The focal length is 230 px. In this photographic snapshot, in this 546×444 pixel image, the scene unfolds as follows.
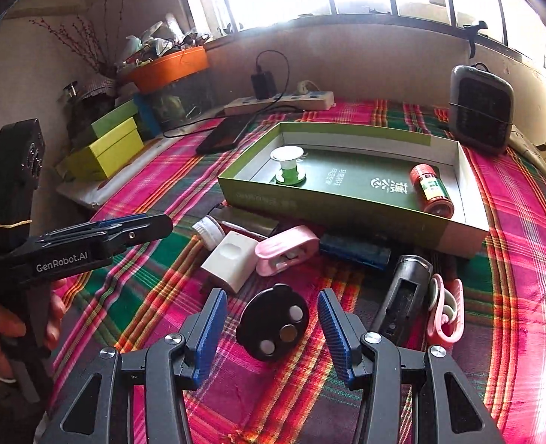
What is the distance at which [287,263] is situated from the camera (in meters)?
0.168

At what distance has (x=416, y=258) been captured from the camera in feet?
0.424

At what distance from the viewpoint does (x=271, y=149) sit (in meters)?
0.298

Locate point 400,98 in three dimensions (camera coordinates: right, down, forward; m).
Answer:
(0.296, -0.291, 0.423)

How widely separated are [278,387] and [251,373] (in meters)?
0.020

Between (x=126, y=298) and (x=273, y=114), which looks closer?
(x=126, y=298)

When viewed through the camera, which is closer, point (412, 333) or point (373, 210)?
point (412, 333)

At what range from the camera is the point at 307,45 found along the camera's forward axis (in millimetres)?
436

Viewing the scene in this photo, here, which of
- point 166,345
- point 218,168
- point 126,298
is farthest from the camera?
point 218,168

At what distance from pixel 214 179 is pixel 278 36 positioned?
0.450 metres

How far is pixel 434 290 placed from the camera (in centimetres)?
11.7

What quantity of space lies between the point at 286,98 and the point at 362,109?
165 mm

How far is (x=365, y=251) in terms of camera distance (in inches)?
6.01

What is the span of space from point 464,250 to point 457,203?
0.072 metres

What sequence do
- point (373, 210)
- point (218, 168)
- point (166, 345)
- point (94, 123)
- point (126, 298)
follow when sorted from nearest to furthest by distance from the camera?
point (166, 345)
point (373, 210)
point (126, 298)
point (218, 168)
point (94, 123)

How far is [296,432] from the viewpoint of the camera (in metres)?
0.088

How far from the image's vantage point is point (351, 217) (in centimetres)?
17.3

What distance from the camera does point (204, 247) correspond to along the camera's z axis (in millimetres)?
206

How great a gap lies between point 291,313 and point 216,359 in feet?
0.198

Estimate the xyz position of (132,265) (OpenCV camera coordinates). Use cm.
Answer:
(-15.0, 4.4, 21.0)

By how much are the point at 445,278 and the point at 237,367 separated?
0.524 feet

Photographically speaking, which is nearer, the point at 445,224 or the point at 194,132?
the point at 445,224

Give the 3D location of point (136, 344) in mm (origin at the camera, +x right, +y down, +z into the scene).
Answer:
(-110, 97, 143)
